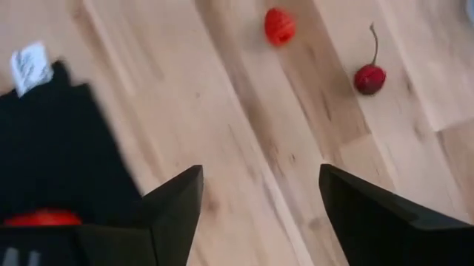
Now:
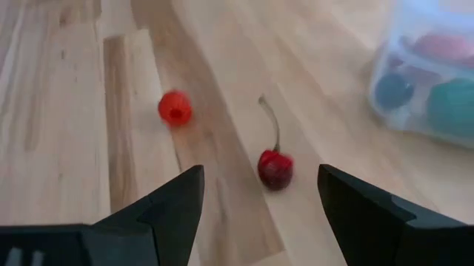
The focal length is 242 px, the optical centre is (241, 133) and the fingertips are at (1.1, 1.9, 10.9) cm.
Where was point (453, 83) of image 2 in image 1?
out of view
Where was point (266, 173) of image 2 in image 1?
[363, 84]
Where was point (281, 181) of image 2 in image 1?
[375, 89]
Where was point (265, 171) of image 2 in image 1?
[362, 83]
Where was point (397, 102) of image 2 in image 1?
out of view
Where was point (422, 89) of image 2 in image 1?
out of view
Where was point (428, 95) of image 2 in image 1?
out of view
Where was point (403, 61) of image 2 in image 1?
out of view
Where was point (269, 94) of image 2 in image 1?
out of view
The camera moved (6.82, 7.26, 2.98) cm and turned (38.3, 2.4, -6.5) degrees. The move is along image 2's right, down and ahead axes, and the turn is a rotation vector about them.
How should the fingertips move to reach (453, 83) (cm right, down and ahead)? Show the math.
In image 1: out of view, so can't triangulate
Estimated depth ≈ 11.7 cm
Right of the camera ≈ 10.4 cm
Down from the camera ≈ -2.5 cm
Offset = (right, down, depth) - fingertips = (10.4, -2.5, 11.7) - (1.1, 1.9, 10.9) = (9.3, -4.4, 0.8) cm
Between the fingers? no
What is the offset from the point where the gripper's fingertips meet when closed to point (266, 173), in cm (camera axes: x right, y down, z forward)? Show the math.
In image 1: (363, 84)
Lens distortion: small
Corrected for the turn = (363, 84) rotated by (-38.3, -2.4, 6.5) degrees = (359, 271)
Parallax in y = 271 - 173 = 98 px
Pixels from centre = 271 - 133 = 138 px
Depth = (focal length · move down - pixels from centre · move ahead) / parallax = (242 · 7.26 - 138 · 2.98) / 98 = (1756.92 - 411.24) / 98 = 1345.68 / 98 = 13.7 cm
Right of the camera = (x - centre x) · depth / focal length = (266 - 241) · 13.7 / 242 = 1.4 cm
Down from the camera = (y - centre y) · depth / focal length = (173 - 133) · 13.7 / 242 = 2.3 cm
Offset = (right, down, depth) - fingertips = (1.4, 2.3, 13.7) - (1.1, 1.9, 10.9) = (0.3, 0.4, 2.8) cm
Between the fingers? no
